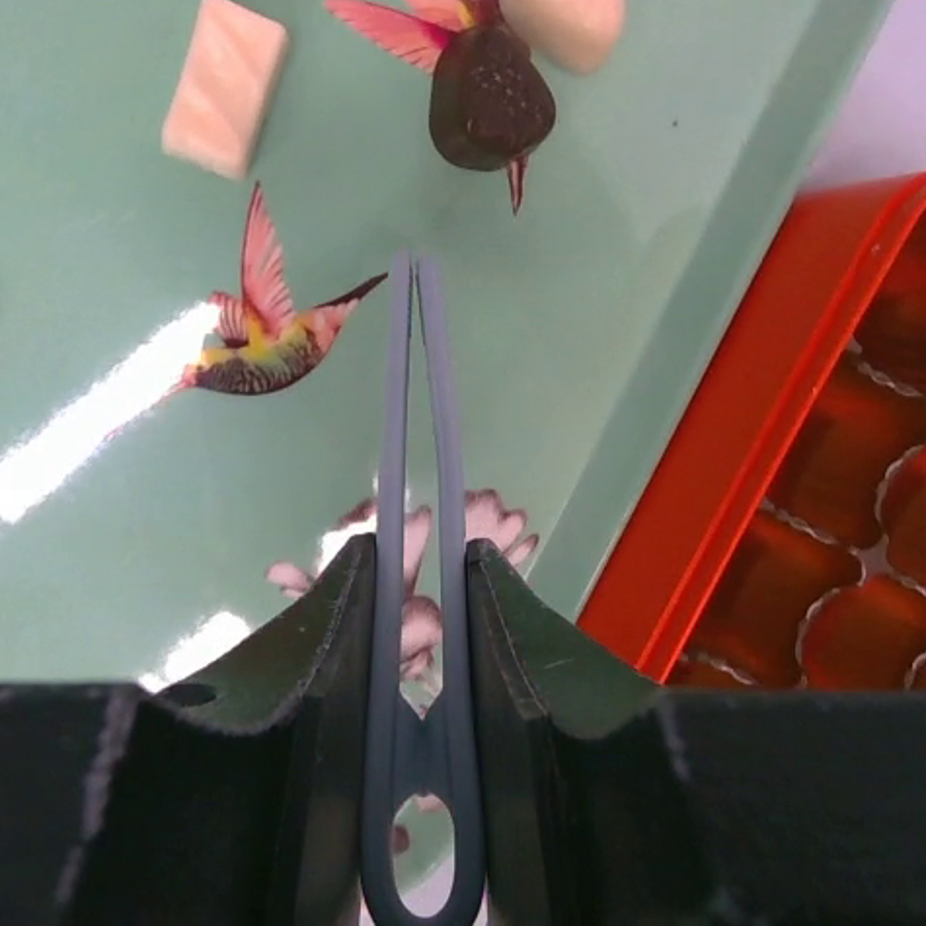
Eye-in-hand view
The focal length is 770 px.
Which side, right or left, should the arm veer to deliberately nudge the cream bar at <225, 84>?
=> Left
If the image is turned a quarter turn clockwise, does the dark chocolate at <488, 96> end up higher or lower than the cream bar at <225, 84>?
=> Lower
